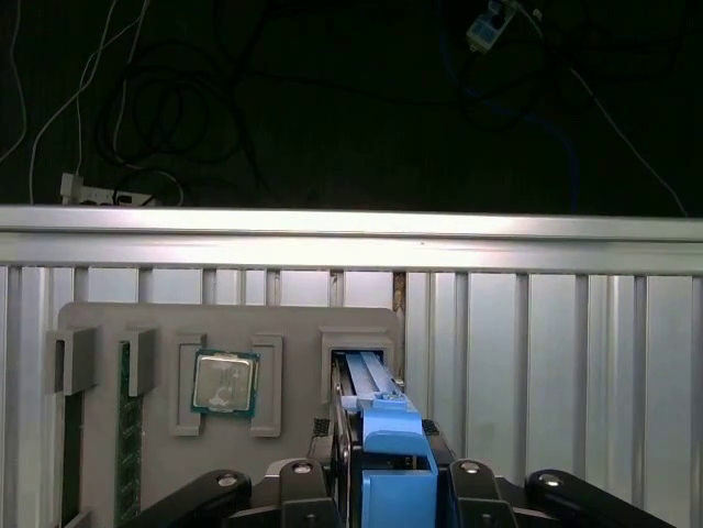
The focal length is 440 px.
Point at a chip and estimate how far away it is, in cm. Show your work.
Position in the image: (225, 383)
Edge pixels: (193, 380), (257, 385)
Size in the image = √((257 − 193)² + (385 − 380)²) = 64 px
Actual size ≈ 3.6 cm
Distance from the camera = focal length × actual size ÷ size in the image = 440 × 3.6 ÷ 64 = 24.8 cm
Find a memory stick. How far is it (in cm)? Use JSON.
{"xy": [130, 430], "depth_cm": 24.3}
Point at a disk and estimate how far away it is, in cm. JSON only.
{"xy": [368, 380], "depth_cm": 18.0}
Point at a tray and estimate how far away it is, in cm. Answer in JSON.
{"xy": [155, 319], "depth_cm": 25.8}
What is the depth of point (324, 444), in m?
0.130
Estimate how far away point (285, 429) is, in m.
0.262
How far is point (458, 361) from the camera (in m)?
0.277
